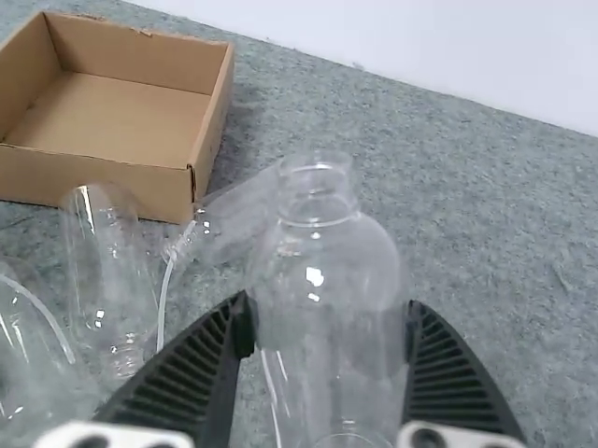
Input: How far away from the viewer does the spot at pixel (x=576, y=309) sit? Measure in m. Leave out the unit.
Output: 0.295
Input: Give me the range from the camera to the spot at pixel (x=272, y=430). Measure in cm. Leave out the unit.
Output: 21.1
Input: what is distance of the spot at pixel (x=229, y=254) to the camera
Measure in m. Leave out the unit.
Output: 0.271
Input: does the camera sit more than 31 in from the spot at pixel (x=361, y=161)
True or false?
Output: false
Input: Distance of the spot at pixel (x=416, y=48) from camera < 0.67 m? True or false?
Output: true
